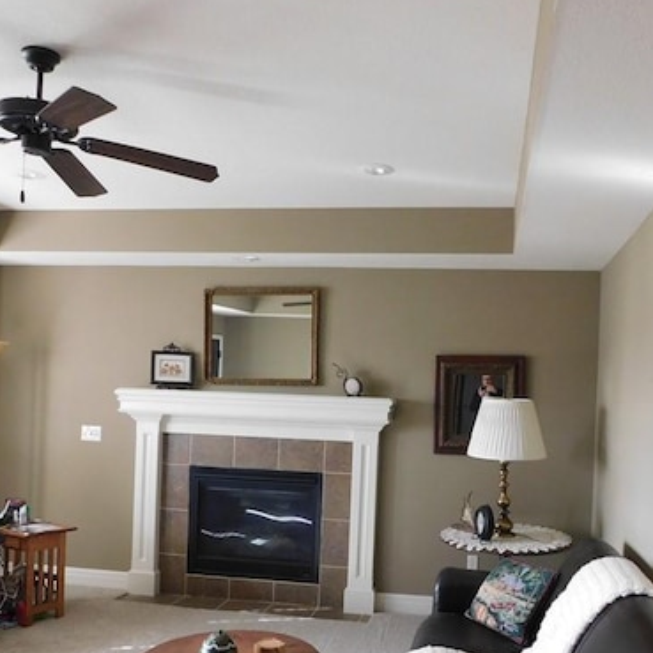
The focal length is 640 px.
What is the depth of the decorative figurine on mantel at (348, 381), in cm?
436.3
